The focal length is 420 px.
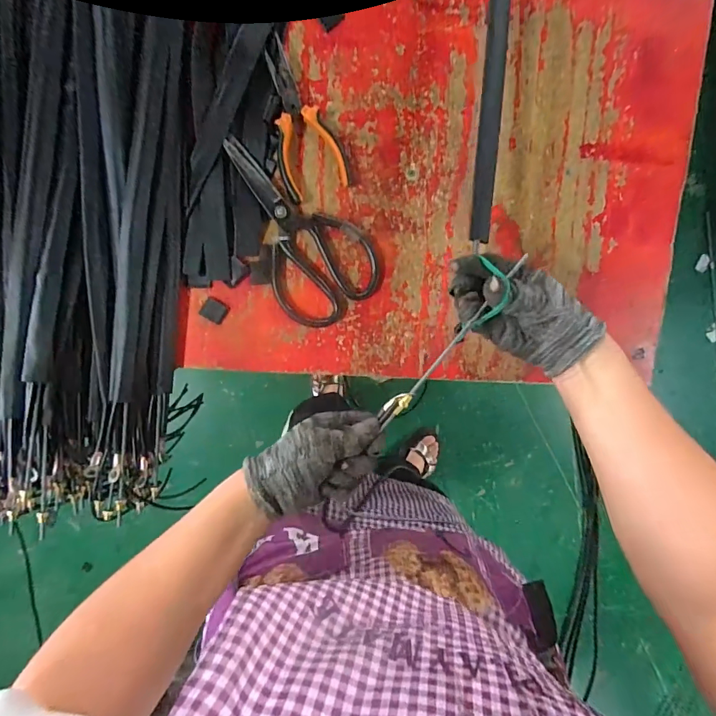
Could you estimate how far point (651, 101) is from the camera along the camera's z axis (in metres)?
0.48

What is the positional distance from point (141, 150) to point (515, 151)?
39.4 cm

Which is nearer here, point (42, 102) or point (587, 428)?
point (587, 428)

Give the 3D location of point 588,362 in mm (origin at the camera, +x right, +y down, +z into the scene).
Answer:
(187, 3, 342)

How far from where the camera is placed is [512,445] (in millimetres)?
1343

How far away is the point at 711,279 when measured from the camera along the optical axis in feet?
4.15

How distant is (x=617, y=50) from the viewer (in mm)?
467

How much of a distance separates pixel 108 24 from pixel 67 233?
199 millimetres

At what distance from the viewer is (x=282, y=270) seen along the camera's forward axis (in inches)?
18.61

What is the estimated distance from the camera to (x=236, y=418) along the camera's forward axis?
127.9 cm

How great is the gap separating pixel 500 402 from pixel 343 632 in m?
1.15

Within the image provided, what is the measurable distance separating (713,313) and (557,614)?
41.54 inches

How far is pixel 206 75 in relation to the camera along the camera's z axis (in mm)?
431

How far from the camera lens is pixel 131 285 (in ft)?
1.42

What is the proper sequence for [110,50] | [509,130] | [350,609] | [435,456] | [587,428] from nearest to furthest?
[350,609] → [587,428] → [110,50] → [509,130] → [435,456]

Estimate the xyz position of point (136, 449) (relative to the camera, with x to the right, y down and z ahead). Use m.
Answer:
(-0.244, 0.102, 0.466)

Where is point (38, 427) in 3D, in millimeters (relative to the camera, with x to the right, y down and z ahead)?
(-328, 71, 433)

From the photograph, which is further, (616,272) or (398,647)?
(616,272)

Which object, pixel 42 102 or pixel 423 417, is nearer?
pixel 42 102

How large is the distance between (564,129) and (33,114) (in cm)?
55.2

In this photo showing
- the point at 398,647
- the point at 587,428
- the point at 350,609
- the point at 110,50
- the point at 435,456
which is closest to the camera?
the point at 398,647

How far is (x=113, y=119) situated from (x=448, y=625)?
0.52m

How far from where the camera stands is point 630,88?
0.47 meters
